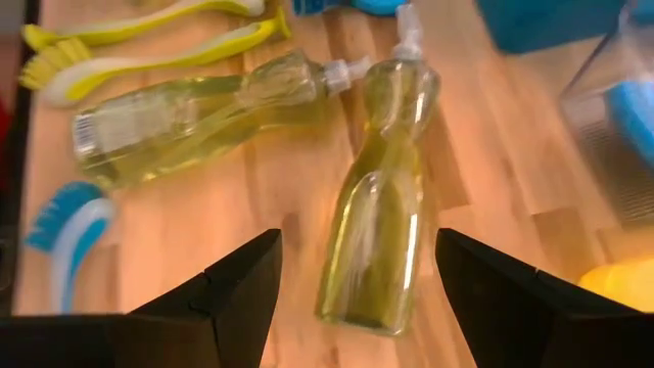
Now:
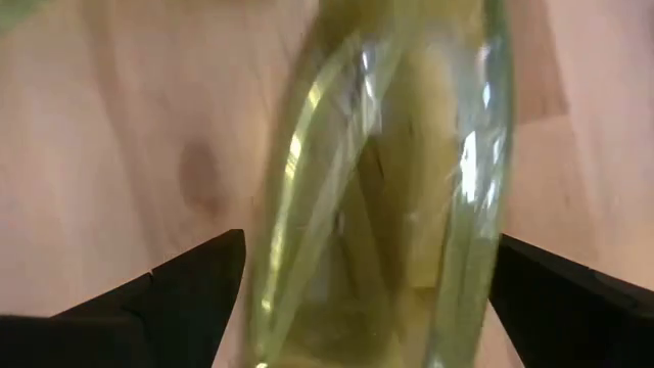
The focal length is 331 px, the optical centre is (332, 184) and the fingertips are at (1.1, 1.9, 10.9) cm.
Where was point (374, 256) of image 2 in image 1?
[381, 273]
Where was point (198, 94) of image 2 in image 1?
[294, 192]
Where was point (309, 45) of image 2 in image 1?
[351, 174]
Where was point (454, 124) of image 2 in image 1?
[407, 208]
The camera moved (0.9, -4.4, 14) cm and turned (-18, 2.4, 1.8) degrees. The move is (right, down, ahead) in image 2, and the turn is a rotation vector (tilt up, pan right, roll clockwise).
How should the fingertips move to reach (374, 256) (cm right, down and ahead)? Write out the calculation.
In image 1: (381, 273)
Lens distortion: small
Without the rotation = (381, 273) rotated by (18, -2.4, -1.8) degrees = (367, 165)
Parallax in y = 165 - 256 = -91 px
Pixels from centre = 165 - 184 = -19 px
Depth = (focal length * move down - pixels from centre * move ahead) / parallax = (331 * (-4.4) - (-19) * 14) / (-91) = (-1456.4 - (-266)) / (-91) = -1190.4 / (-91) = 13.1 cm
Right of the camera = (x - centre x) * depth / focal length = (374 - 332) * 13.1 / 331 = 1.7 cm
Down from the camera = (y - centre y) * depth / focal length = (256 - 184) * 13.1 / 331 = 2.8 cm
Offset = (right, down, depth) - fingertips = (1.7, 2.8, 13.1) - (1.1, 1.9, 10.9) = (0.6, 0.9, 2.2) cm
Is that point where the fingertips would close? no
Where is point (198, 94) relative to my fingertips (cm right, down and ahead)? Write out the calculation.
In image 1: (294, 192)
Lens distortion: small
Without the rotation = (294, 192) rotated by (18, -2.4, -1.8) degrees = (276, 86)
Parallax in x = 276 - 198 = 78 px
Pixels from centre = 276 - 332 = -56 px
Depth = (focal length * move right - pixels from centre * move ahead) / parallax = (331 * 0.9 - (-56) * 14) / 78 = (297.9 - (-784)) / 78 = 1081.9 / 78 = 13.9 cm
Right of the camera = (x - centre x) * depth / focal length = (198 - 332) * 13.9 / 331 = -5.6 cm
Down from the camera = (y - centre y) * depth / focal length = (94 - 184) * 13.9 / 331 = -3.8 cm
Offset = (right, down, depth) - fingertips = (-5.6, -3.8, 13.9) - (1.1, 1.9, 10.9) = (-6.7, -5.7, 3.0) cm
Is that point where the fingertips would close? no
